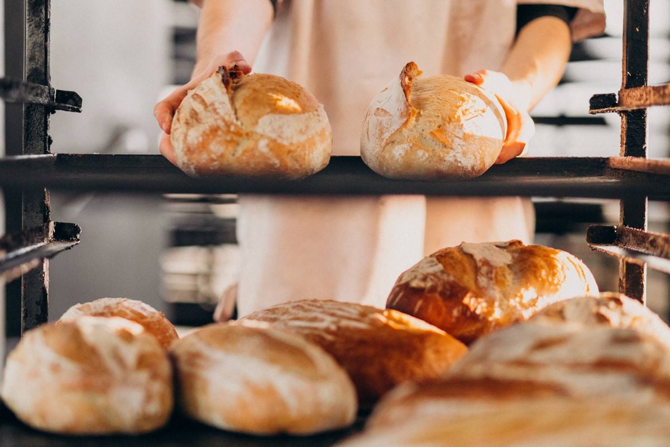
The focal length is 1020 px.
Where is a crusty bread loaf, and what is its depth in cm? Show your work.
Pixel: (369, 342)
Edges: (250, 313), (449, 366)
Size in the image = √((449 - 250)² + (366 - 313)²) = 206 px
Actual size ≈ 23.0 cm
Depth = focal length × actual size / size in the image = 1020 × 23.0 / 206 = 113.9 cm
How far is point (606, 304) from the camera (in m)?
1.110
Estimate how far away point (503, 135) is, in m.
1.409
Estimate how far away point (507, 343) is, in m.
0.999
